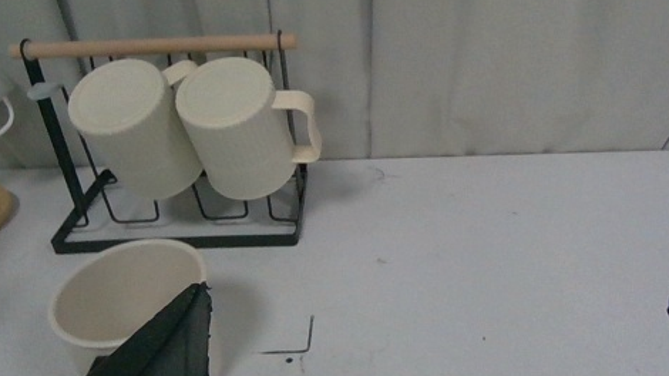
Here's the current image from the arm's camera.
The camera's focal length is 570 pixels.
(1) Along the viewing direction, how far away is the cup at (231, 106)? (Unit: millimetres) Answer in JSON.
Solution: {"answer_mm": 423}
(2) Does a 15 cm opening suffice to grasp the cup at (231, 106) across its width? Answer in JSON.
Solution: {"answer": true}
